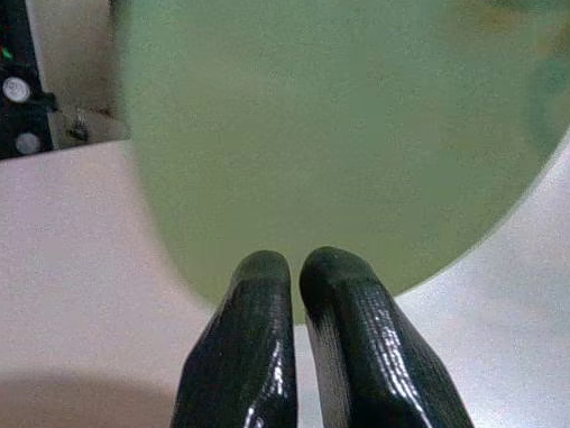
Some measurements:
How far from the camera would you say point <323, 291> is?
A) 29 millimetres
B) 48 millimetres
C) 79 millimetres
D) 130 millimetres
C)
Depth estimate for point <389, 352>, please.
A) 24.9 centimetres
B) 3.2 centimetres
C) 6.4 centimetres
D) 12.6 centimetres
C)
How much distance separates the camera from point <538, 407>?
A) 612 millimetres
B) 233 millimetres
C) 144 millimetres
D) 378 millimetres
B)
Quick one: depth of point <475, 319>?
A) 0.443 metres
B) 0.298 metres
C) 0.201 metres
B)
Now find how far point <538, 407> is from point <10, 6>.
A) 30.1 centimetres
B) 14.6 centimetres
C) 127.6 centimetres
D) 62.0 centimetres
C)
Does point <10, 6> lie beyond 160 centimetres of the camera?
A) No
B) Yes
A)
